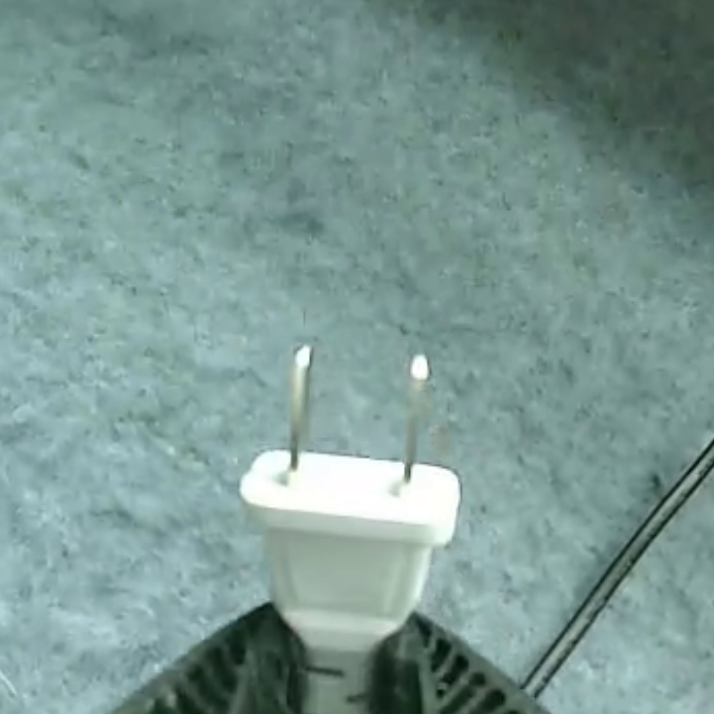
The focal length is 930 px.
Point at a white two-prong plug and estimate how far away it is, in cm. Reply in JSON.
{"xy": [353, 525], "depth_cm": 10.2}
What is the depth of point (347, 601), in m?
0.11
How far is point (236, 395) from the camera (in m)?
0.26
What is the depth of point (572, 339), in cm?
29.4
